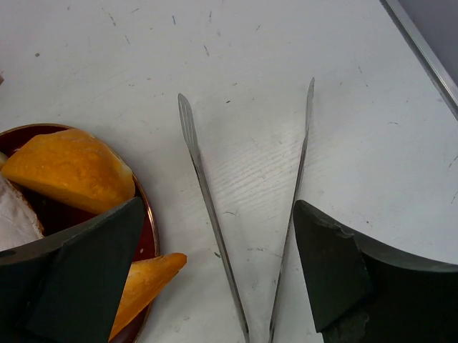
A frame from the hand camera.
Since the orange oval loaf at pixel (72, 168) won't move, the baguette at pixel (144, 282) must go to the left in the image to meet it.
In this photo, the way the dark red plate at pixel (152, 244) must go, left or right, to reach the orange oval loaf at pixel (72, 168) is left.
